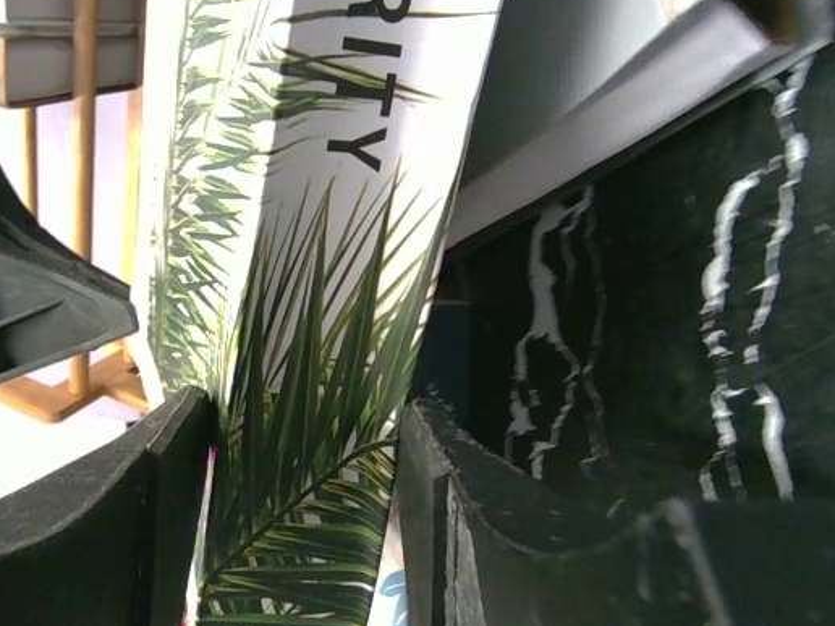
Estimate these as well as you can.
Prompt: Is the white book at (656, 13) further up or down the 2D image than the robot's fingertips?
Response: Up

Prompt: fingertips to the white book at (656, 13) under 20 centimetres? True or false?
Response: True

